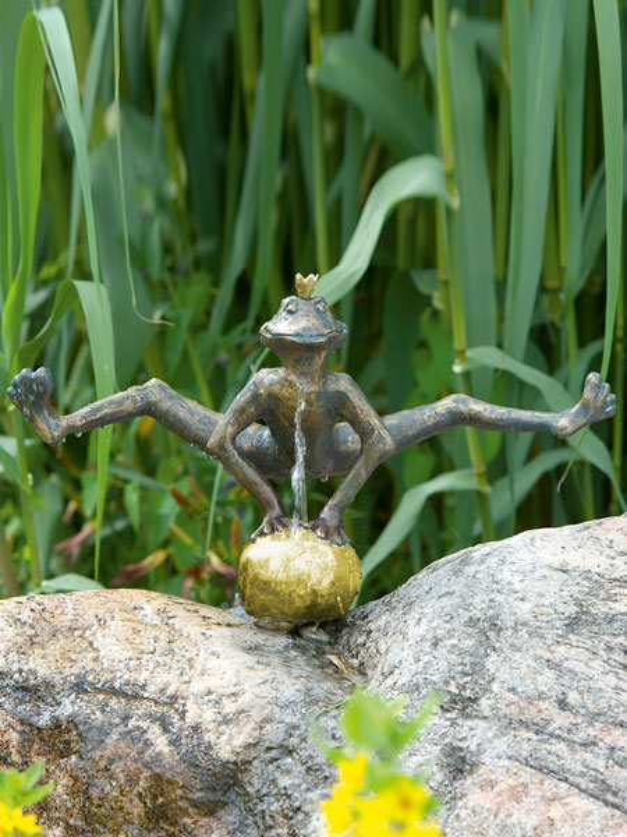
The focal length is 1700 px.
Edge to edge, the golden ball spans 2.8 in.
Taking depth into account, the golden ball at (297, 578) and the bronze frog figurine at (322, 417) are 3.8 in apart.
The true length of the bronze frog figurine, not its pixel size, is 14.1 in.
